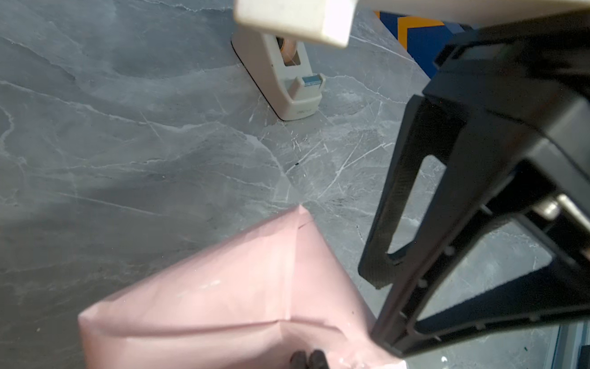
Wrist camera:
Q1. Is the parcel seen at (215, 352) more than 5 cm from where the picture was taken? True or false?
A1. True.

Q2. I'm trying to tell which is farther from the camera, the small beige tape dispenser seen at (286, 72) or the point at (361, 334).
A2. small beige tape dispenser seen at (286, 72)

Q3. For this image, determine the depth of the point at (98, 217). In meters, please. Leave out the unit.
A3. 0.213

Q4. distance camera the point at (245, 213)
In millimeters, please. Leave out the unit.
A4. 259

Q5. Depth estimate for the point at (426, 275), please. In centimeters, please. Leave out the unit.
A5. 9.2

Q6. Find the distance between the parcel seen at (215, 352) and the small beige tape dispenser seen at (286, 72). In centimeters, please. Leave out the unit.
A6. 27.7

